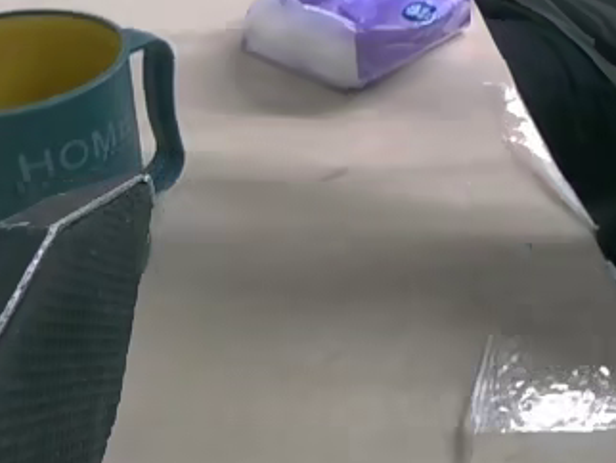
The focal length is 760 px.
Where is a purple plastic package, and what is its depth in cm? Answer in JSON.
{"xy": [341, 25], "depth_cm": 41.5}
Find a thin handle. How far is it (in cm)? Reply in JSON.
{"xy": [167, 161], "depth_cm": 33.8}
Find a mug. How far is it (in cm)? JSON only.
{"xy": [6, 132], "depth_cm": 24.2}
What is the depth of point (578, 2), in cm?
91.2
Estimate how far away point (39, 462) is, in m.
0.07
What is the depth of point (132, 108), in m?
0.28
